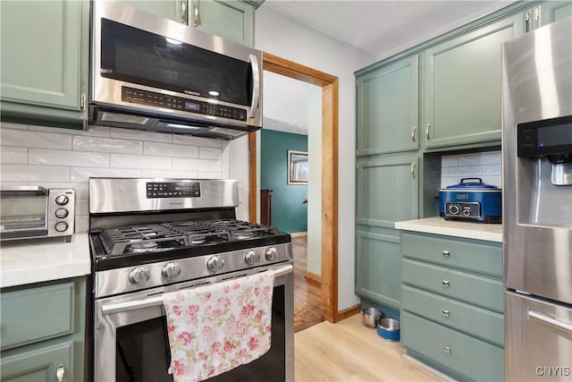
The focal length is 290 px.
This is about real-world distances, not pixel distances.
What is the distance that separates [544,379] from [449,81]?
170 centimetres

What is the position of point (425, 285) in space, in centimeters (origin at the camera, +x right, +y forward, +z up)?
(86, 176, -58)

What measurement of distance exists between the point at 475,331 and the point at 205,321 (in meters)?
1.41

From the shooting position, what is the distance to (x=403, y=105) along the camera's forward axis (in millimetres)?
2232

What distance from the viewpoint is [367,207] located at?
2500 mm

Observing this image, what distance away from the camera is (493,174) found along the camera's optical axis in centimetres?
199

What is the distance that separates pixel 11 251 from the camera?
3.28ft

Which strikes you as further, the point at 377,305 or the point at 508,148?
the point at 377,305

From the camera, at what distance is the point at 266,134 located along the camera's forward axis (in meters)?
5.91

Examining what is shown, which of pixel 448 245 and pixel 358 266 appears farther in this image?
pixel 358 266

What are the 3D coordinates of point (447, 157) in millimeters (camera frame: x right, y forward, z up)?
(1260, 2240, 258)

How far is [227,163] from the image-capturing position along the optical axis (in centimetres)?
188

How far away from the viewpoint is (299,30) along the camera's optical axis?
7.29ft

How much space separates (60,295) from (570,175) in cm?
200

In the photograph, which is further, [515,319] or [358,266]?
[358,266]

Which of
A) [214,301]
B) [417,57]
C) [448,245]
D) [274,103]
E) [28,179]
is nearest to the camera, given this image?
[214,301]

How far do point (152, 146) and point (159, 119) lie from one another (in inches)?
12.4

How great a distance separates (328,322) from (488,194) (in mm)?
1562

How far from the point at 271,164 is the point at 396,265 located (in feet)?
13.4

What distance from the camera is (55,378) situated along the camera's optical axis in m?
0.89

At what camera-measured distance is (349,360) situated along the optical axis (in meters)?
1.90

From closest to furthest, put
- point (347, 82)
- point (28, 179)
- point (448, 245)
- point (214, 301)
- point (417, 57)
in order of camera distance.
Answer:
point (214, 301), point (28, 179), point (448, 245), point (417, 57), point (347, 82)

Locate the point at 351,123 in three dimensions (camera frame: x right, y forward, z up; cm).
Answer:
(59, 258, 61)
